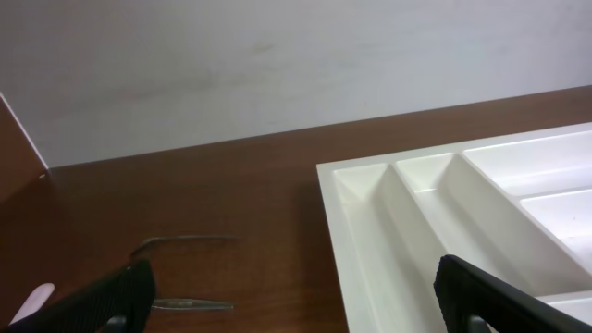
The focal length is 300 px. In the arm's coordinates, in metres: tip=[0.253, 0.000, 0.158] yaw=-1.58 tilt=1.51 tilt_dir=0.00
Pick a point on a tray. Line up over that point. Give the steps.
Tray: at (484, 199)
Going straight down, the gripper lands: below the image
Error right in the image ≈ 0.189 m
Error up in the image ≈ 0.205 m
Image right, in the arm's axes = (cos(yaw), sin(yaw)) = (cos(-1.58), sin(-1.58)) = (-0.009, -1.000)
Image up, in the arm's axes = (-sin(yaw), cos(yaw)) = (1.000, -0.009)
Move = error right × image right + error up × image up = 0.189 × (-0.009, -1.000) + 0.205 × (1.000, -0.009) = (0.203, -0.191) m
New position = tip + move = (0.253, 0.000) + (0.203, -0.191) = (0.456, -0.191) m
Length of the move = √(0.203² + (-0.191)²) = 0.279 m
Lined up before moving (within 0.02 m)? 0.279 ≥ 0.02, so no
